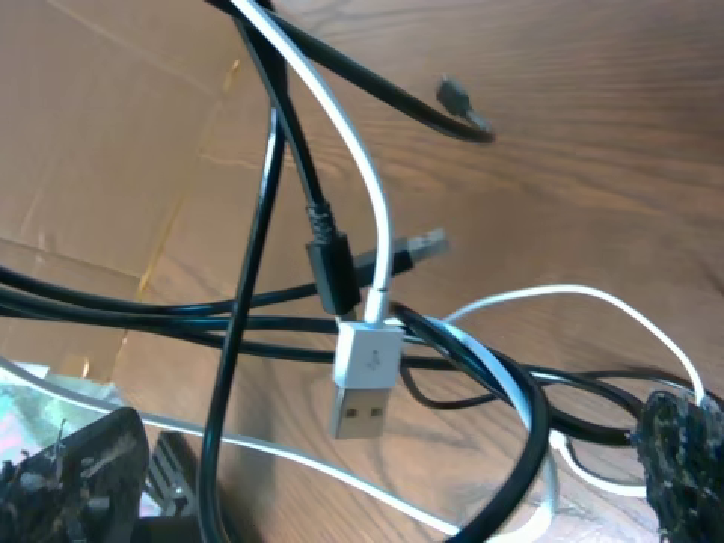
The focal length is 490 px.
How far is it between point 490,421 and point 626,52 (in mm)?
276

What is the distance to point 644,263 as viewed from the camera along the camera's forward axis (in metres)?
0.286

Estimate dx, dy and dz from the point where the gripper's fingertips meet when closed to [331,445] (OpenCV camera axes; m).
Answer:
(-0.030, 0.122, 0.345)

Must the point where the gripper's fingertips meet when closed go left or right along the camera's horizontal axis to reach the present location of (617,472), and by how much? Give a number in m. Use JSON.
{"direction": "right", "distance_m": 0.138}

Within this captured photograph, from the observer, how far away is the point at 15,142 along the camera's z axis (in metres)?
0.785

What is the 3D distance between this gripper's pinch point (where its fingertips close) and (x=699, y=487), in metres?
0.054

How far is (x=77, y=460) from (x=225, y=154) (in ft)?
2.735

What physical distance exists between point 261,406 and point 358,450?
0.540 ft

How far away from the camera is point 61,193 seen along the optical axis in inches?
32.99

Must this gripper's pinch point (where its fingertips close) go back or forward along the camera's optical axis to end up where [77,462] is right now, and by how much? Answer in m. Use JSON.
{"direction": "back", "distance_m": 0.019}

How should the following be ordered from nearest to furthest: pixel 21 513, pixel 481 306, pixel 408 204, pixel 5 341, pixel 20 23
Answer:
pixel 21 513, pixel 481 306, pixel 408 204, pixel 20 23, pixel 5 341

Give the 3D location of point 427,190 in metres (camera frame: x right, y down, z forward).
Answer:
(0.061, -0.074, 0.447)

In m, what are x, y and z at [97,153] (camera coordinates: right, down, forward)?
(-0.457, -0.205, 0.857)

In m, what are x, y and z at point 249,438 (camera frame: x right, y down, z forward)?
(-0.121, 0.180, 0.533)

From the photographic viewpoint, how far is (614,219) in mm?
308

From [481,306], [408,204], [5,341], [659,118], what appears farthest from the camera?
[5,341]

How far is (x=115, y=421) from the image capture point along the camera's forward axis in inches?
3.44

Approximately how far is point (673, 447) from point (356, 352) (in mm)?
78

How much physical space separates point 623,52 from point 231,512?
554 mm

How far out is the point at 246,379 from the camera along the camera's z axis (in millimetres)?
580

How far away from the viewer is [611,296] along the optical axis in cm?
29.4

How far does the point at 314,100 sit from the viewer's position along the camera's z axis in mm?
668

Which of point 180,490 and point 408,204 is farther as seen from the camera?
point 180,490

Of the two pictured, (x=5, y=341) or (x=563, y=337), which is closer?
(x=563, y=337)

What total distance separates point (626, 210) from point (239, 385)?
458 millimetres

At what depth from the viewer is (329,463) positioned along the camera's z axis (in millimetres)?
434
